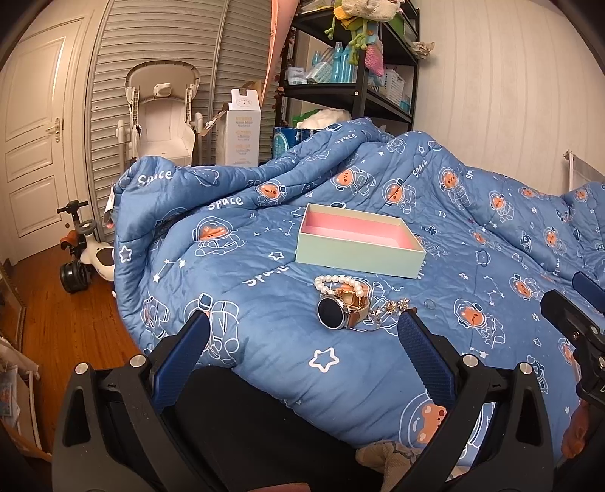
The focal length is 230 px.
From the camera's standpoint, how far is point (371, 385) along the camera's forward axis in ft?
0.56

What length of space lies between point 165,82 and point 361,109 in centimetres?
110.0

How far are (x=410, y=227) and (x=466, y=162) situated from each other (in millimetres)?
1108

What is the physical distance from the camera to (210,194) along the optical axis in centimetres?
42.1

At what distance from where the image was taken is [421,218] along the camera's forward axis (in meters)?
0.56

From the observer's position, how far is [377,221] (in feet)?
1.48

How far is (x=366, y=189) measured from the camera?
567mm

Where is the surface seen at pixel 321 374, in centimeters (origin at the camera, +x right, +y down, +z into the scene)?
(1.7, 11.5, 18.2)

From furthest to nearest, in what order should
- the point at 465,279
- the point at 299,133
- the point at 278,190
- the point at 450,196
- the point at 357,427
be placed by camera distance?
the point at 299,133, the point at 450,196, the point at 278,190, the point at 465,279, the point at 357,427

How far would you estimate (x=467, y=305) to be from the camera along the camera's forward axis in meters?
0.28

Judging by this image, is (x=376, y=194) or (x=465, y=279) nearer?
(x=465, y=279)

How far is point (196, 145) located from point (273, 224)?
1.10 metres

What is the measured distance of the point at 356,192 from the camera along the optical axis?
1.867ft

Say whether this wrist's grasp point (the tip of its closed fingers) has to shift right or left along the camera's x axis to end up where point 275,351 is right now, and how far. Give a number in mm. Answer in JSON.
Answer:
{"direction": "left", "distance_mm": 25}

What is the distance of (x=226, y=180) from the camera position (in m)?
0.44

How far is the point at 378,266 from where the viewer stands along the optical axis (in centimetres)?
33.3

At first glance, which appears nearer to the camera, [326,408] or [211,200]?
[326,408]

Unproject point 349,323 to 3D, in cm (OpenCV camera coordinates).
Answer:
(5.0, 8.1, 22.8)

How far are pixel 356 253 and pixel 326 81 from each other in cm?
100.2

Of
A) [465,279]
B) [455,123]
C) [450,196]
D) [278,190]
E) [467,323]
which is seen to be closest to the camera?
[467,323]

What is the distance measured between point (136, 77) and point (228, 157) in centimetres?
94.3

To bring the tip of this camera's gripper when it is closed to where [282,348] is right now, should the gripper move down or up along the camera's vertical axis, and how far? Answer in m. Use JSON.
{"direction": "down", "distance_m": 0.064}

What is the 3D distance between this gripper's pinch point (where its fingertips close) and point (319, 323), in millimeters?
115

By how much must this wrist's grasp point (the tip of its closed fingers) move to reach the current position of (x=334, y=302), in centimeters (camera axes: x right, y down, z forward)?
(3.4, 2.5, 10.2)

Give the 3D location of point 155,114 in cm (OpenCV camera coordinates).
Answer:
(-86.1, -76.5, 101.6)

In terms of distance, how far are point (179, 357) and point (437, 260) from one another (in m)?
0.45

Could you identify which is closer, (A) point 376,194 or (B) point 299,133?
(A) point 376,194
